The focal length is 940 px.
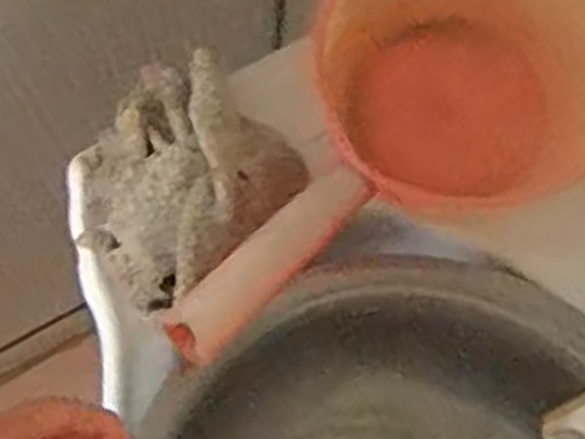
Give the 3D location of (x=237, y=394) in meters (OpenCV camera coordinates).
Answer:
(-0.033, 0.105, 0.567)

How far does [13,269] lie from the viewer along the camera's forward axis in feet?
2.96

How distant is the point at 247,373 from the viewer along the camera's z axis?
56.9 cm

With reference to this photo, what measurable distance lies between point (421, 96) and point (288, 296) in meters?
0.17

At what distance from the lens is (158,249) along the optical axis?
0.54 m

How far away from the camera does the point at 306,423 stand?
22.80 inches

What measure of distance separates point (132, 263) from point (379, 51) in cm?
21.4

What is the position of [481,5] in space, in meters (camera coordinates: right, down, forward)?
(0.117, -0.133, 0.591)

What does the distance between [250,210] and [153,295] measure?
2.95 inches

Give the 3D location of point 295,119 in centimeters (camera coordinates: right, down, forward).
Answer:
(0.2, -6.6, 61.9)

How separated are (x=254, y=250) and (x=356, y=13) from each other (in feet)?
0.66

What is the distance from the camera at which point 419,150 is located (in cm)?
61.9

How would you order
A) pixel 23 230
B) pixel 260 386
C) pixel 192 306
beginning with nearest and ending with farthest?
pixel 192 306 < pixel 260 386 < pixel 23 230

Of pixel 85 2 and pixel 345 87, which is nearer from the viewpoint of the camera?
pixel 85 2

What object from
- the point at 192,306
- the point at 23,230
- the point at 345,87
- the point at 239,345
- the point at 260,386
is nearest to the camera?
the point at 192,306

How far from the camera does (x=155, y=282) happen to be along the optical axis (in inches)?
21.30

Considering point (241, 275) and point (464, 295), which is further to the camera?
point (464, 295)

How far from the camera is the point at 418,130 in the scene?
620 mm

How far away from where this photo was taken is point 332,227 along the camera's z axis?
0.50 metres

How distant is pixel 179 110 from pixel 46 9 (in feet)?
0.31

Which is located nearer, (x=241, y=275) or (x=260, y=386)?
(x=241, y=275)

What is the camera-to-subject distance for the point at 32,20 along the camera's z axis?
1.767 ft

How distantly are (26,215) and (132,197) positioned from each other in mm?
340
